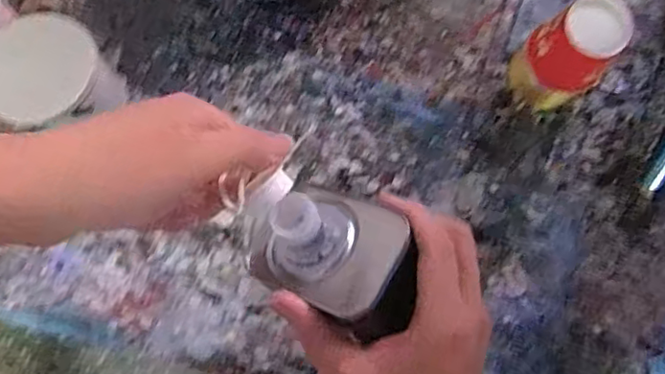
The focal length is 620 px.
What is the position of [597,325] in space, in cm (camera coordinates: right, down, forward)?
(23.4, 12.0, 53.8)

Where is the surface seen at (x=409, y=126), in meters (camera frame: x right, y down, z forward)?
(0.077, -0.061, 0.599)

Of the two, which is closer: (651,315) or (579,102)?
(651,315)

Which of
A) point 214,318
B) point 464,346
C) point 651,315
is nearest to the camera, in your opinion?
point 464,346

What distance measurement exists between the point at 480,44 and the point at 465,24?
0.090ft

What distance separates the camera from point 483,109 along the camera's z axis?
0.59 m

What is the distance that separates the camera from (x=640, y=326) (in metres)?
0.52

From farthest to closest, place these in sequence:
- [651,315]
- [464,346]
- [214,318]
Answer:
[214,318] > [651,315] > [464,346]

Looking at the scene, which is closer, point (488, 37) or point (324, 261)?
point (324, 261)

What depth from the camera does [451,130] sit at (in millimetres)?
590

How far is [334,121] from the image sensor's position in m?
0.61

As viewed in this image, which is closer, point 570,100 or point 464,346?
point 464,346

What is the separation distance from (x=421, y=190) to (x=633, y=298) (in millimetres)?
210

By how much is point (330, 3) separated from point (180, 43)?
0.16 metres

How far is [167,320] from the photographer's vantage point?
584 millimetres

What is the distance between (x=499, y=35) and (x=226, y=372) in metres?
0.41

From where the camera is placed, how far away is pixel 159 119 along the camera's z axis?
31.7 cm

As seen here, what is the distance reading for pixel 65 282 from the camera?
1.951 ft

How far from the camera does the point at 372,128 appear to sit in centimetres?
60.5

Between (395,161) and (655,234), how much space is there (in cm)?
25.0

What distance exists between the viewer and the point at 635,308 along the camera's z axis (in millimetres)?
530

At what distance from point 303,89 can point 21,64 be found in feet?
0.80

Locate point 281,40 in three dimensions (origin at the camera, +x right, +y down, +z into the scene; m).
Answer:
(-0.050, -0.150, 0.626)
